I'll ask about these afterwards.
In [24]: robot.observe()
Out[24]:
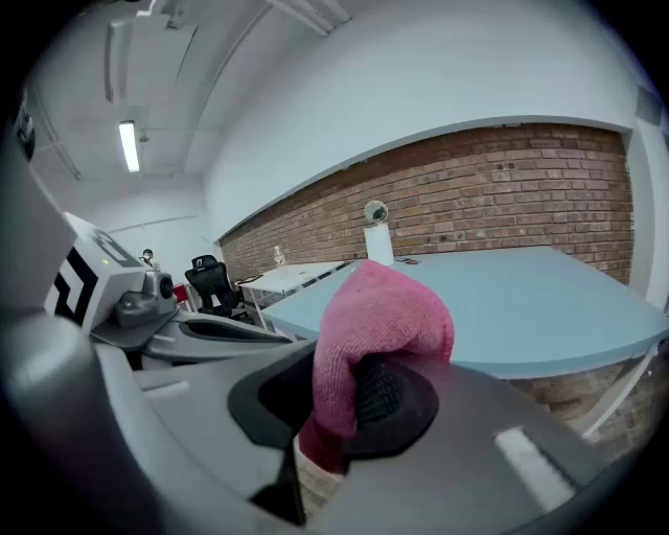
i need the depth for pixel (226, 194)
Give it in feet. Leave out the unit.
6.9
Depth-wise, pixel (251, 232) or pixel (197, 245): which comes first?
pixel (251, 232)
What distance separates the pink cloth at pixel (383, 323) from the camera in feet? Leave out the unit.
0.3
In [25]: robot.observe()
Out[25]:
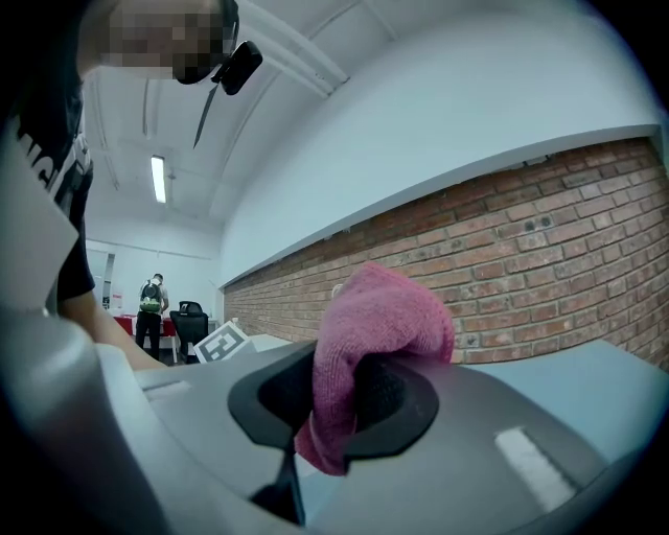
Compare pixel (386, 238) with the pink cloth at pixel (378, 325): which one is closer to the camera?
pink cloth at pixel (378, 325)
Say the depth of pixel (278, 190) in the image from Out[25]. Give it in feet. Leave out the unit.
4.4
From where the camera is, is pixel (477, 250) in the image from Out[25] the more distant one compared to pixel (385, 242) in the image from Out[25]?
no
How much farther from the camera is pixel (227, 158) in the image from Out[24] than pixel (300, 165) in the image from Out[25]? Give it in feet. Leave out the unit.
2.5
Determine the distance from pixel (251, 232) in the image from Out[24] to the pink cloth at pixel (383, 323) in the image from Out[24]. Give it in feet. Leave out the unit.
7.9
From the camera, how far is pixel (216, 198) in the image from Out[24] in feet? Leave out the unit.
7.8
